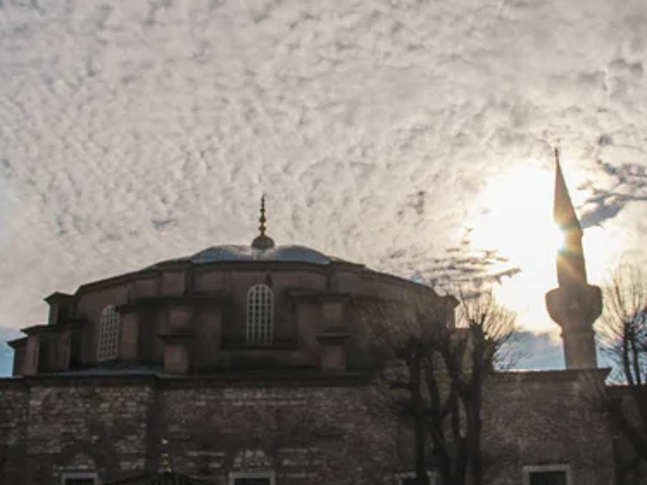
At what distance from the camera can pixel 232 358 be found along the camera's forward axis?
2080cm

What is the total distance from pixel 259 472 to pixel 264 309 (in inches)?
171

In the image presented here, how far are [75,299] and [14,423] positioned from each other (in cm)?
477

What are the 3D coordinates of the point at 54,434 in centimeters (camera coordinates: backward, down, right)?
(-1863, 384, -540)

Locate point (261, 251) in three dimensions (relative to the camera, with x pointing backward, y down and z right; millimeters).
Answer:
(-25186, 239, -1689)

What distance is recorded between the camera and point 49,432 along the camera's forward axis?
61.2 feet

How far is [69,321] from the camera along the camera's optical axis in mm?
22812

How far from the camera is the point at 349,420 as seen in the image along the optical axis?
18780 mm

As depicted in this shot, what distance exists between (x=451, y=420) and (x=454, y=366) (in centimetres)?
149

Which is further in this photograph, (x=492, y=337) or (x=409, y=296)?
(x=409, y=296)

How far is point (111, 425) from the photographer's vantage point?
61.0ft

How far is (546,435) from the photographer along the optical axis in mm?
18616

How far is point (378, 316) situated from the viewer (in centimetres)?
2109

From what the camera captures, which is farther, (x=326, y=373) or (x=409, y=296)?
(x=409, y=296)

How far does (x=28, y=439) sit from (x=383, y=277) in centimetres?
911

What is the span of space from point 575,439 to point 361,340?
5.27 m

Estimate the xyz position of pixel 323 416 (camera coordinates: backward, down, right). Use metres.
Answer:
(-18.87, 3.53, 0.00)

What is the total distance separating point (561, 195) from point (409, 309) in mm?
7924

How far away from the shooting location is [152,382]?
18.8 metres

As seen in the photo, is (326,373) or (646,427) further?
(326,373)

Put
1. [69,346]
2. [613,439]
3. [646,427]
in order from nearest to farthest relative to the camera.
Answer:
[646,427], [613,439], [69,346]

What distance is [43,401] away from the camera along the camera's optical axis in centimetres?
1886

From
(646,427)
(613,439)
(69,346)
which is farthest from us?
(69,346)
